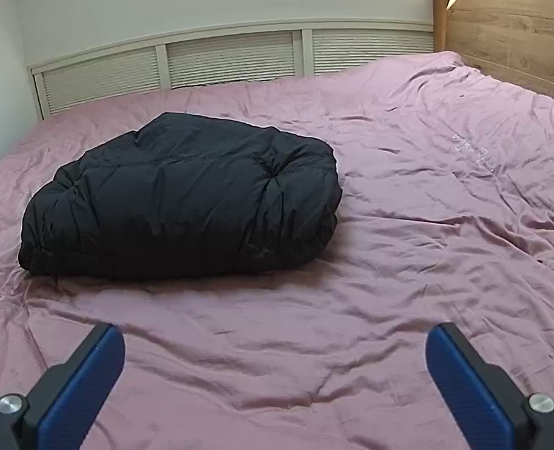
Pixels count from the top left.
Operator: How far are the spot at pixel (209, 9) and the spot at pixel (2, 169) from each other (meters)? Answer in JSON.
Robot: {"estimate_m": 1.166}
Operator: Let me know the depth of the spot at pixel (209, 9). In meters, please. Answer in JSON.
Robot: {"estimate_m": 1.501}
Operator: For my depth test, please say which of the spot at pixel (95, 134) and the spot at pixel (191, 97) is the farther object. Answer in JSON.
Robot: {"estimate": "spot at pixel (191, 97)"}
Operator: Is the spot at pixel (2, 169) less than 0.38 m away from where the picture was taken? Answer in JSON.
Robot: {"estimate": false}
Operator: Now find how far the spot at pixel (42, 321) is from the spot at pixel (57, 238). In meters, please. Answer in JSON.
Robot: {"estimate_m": 0.120}
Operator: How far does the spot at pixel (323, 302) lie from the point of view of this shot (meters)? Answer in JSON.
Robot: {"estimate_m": 0.434}
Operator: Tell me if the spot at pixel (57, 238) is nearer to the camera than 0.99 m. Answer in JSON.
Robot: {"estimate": true}
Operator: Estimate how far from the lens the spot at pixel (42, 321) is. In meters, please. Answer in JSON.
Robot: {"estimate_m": 0.402}
